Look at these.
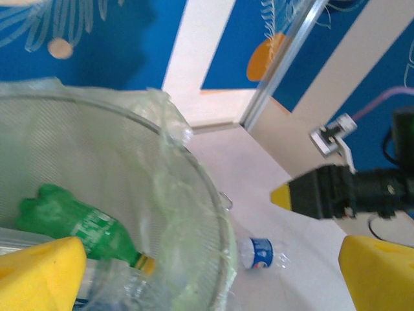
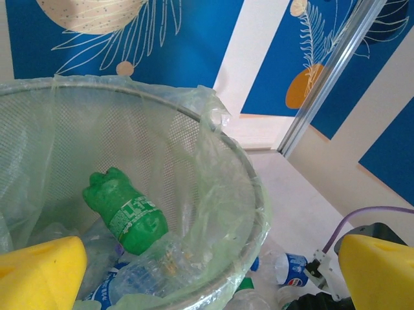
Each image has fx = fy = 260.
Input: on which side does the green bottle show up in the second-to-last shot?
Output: Left
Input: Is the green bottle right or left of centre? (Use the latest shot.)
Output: Left
